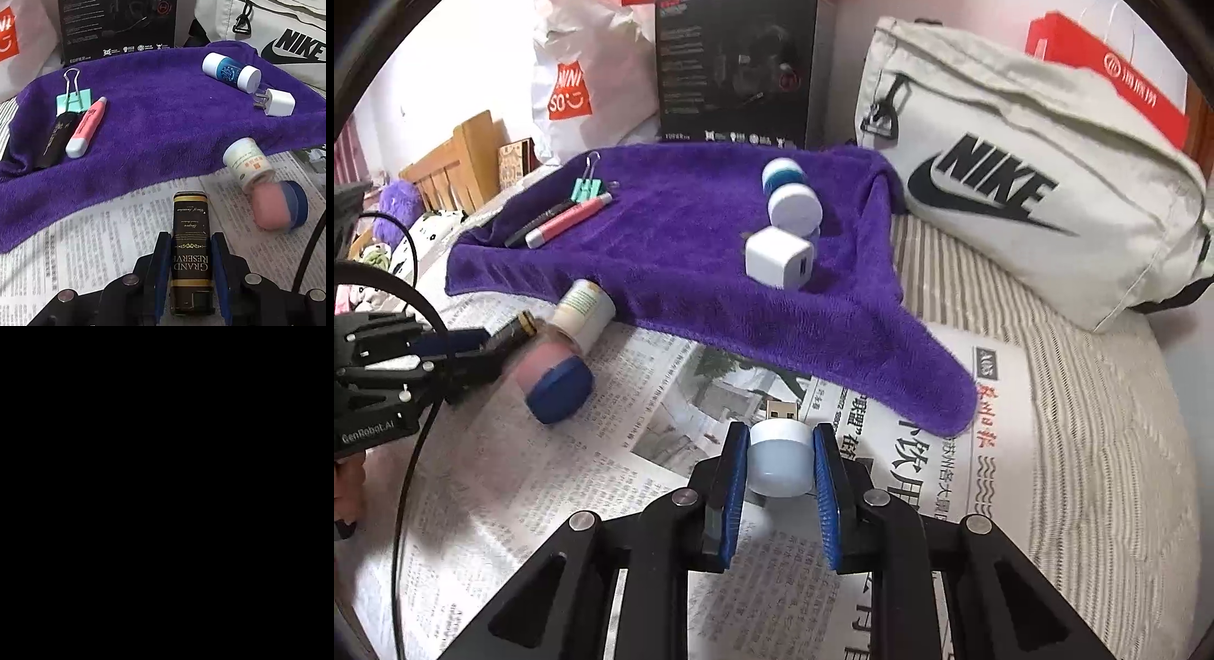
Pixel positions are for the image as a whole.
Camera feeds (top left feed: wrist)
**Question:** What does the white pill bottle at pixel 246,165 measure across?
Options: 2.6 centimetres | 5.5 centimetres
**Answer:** 2.6 centimetres

